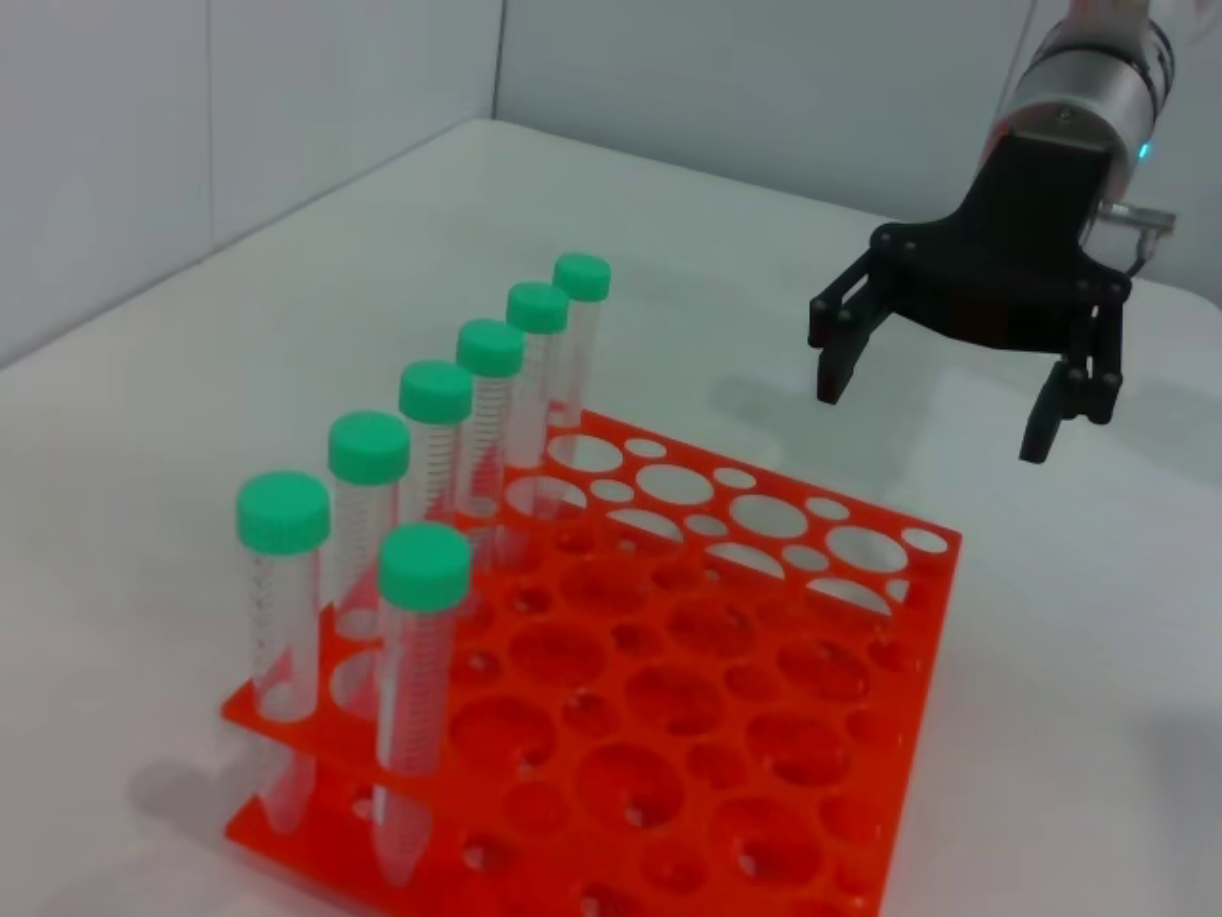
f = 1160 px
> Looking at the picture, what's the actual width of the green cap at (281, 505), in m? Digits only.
0.020
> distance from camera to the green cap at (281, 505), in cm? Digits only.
26.8
